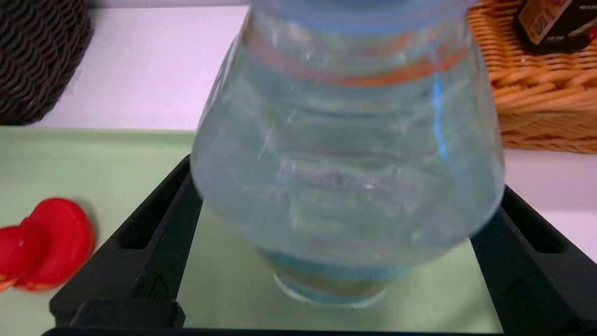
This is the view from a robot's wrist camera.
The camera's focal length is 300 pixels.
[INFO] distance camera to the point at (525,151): 19.8 centimeters
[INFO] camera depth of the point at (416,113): 19.0 centimeters
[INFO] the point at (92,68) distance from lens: 26.5 centimeters
